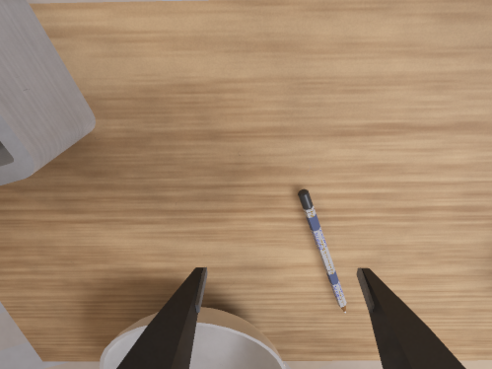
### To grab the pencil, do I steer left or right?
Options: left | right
right

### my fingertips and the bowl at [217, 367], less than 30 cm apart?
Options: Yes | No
Yes

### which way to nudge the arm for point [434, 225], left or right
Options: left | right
right

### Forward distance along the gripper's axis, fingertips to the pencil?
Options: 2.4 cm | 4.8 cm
4.8 cm

